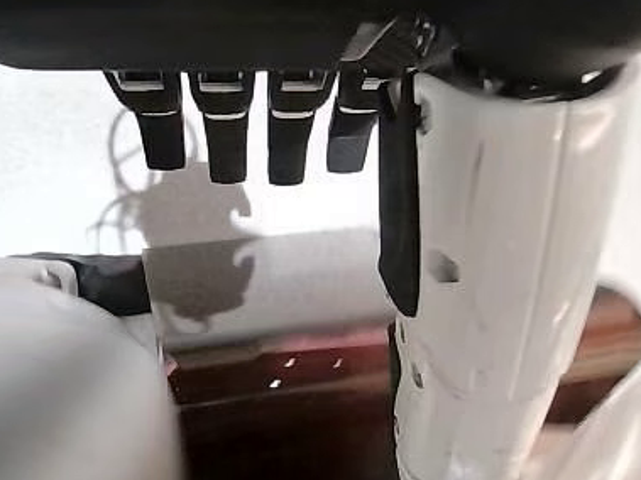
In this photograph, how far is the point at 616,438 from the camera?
30.71 inches

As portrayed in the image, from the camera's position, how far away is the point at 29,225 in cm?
55.8

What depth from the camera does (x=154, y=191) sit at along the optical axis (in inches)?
23.69

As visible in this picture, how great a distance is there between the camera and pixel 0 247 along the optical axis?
21.55 inches

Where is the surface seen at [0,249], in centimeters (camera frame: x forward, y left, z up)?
(54.7, 33.7, -1.1)

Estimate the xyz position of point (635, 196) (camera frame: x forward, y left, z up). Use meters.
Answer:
(0.802, -0.428, 0.060)

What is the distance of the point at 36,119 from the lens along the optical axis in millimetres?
565

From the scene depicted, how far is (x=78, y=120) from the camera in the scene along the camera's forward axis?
580mm

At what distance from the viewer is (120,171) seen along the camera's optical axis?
1.941 ft

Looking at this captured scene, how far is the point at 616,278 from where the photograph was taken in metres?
0.789

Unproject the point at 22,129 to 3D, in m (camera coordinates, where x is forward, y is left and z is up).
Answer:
(0.561, 0.323, 0.119)

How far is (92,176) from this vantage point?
581mm
